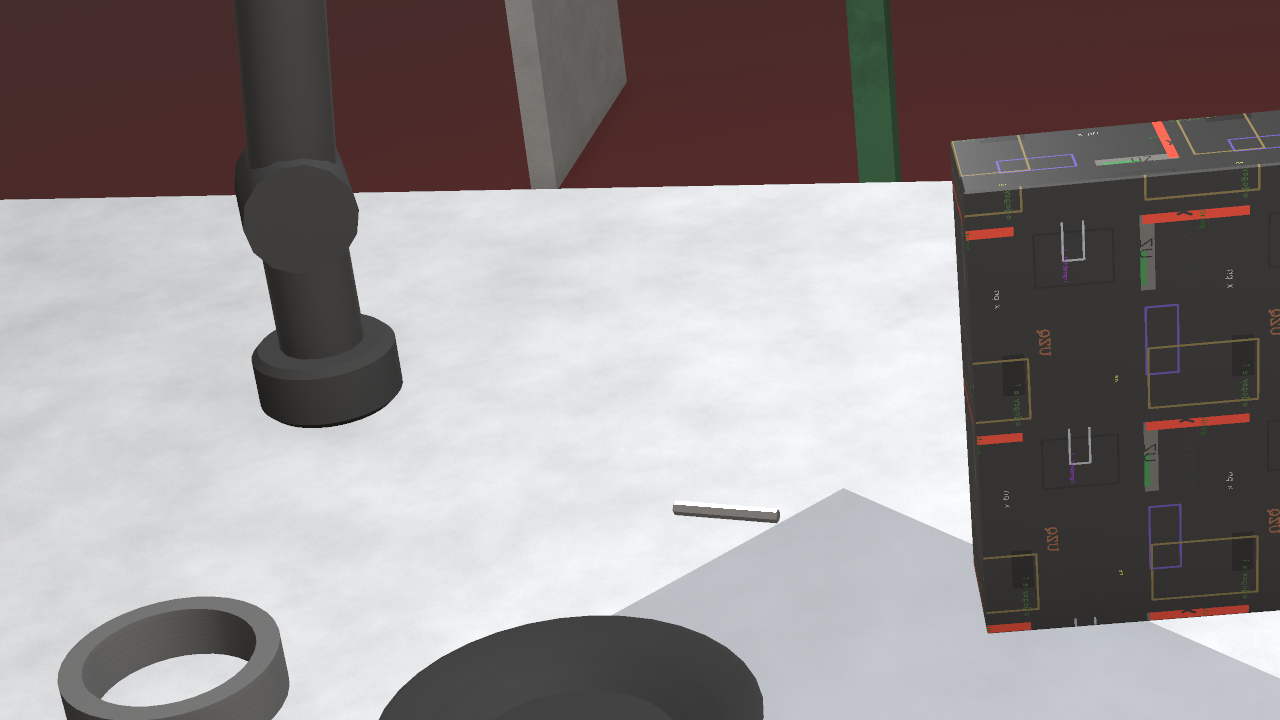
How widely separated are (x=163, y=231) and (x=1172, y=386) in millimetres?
799

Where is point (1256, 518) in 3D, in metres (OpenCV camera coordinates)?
(0.256, 0.066, 0.973)

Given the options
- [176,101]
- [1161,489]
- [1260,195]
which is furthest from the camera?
[176,101]

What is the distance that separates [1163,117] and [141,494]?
2.710 m

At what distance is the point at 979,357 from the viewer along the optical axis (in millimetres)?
944

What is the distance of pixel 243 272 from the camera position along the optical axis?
57.54 inches

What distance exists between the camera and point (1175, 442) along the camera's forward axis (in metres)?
0.959

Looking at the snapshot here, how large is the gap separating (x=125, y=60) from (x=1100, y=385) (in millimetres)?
3814

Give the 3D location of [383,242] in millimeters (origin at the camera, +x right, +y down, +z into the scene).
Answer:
(-162, -74, 1480)

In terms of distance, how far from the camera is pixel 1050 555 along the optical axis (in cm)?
98.3

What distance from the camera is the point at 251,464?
1.226 m

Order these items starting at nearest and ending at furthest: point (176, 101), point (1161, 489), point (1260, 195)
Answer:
1. point (1260, 195)
2. point (1161, 489)
3. point (176, 101)

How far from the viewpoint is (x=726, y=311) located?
1331 mm

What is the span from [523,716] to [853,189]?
0.586m

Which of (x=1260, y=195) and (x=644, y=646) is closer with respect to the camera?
(x=1260, y=195)

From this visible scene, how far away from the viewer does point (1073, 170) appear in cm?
92.0

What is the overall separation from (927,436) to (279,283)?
349mm

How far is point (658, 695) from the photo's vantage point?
97.7cm

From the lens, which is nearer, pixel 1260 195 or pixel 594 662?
pixel 1260 195

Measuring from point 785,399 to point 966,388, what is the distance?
0.238m

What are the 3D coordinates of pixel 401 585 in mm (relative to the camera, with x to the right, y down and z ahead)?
(-112, 106, 1098)

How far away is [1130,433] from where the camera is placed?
95.7cm
